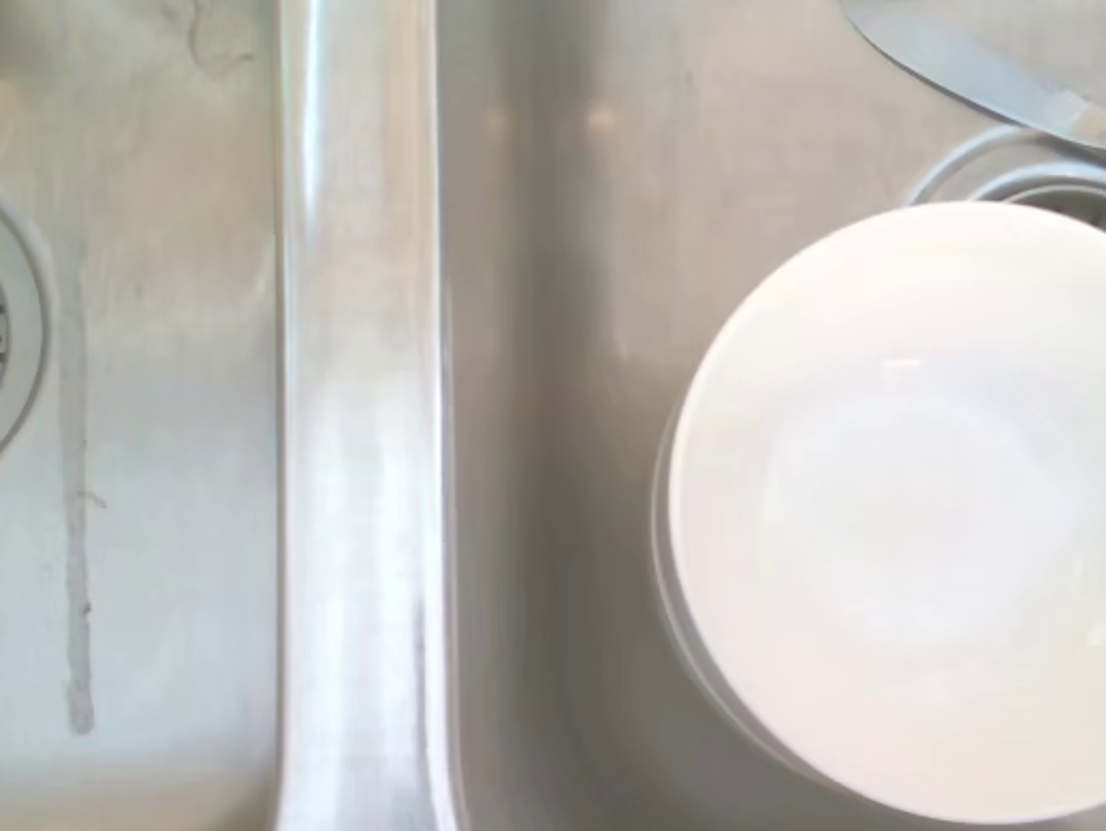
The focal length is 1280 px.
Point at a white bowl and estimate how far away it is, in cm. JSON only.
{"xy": [970, 483], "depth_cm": 35.0}
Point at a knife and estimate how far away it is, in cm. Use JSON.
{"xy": [934, 52], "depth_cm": 43.2}
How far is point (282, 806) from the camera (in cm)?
22.1
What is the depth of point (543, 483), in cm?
42.0
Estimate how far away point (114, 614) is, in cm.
42.3
